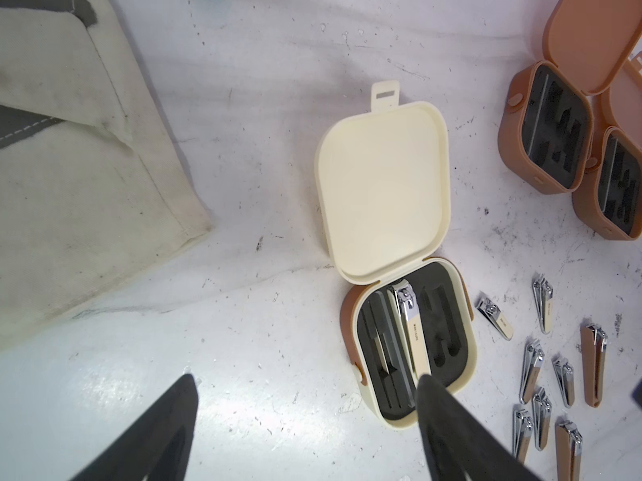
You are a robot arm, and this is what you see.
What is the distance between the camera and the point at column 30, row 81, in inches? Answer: Looking through the camera, the point at column 30, row 81 is about 5.2 in away.
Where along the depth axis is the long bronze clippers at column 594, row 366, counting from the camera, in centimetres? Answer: The long bronze clippers at column 594, row 366 is at a depth of 31.7 cm.
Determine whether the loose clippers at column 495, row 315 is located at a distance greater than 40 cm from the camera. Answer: no
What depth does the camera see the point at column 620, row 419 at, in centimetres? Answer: The point at column 620, row 419 lies at roughly 35.4 cm from the camera.
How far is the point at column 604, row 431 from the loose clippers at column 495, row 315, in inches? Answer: In the real scene, the point at column 604, row 431 and the loose clippers at column 495, row 315 are separated by 9.7 in, point to point.
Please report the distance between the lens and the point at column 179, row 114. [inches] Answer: In camera coordinates, the point at column 179, row 114 has a depth of 6.6 in.
